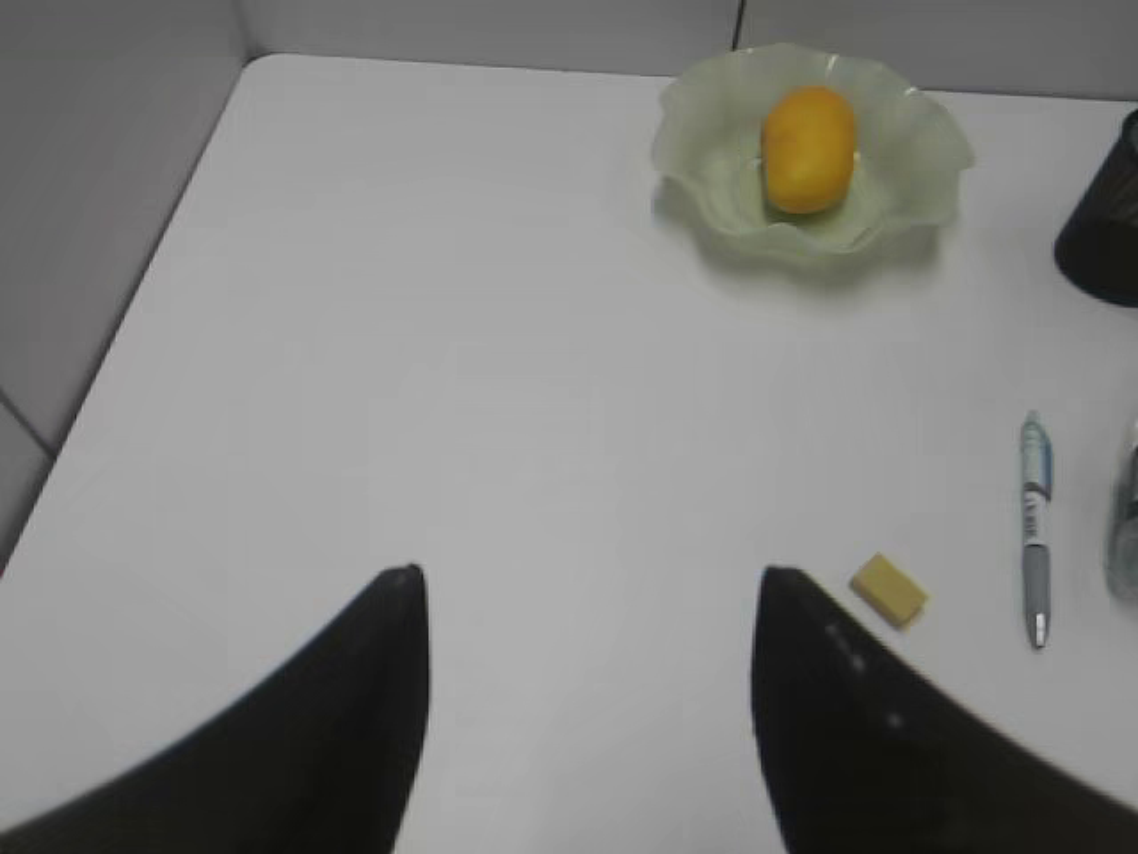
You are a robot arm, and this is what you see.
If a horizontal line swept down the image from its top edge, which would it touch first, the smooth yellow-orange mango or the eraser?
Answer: the smooth yellow-orange mango
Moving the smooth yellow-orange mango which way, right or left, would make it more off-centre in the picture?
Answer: right
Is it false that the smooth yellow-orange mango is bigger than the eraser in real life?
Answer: no
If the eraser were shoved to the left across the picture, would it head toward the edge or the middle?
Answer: the middle
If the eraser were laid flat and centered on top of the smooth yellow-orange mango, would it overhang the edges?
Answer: no
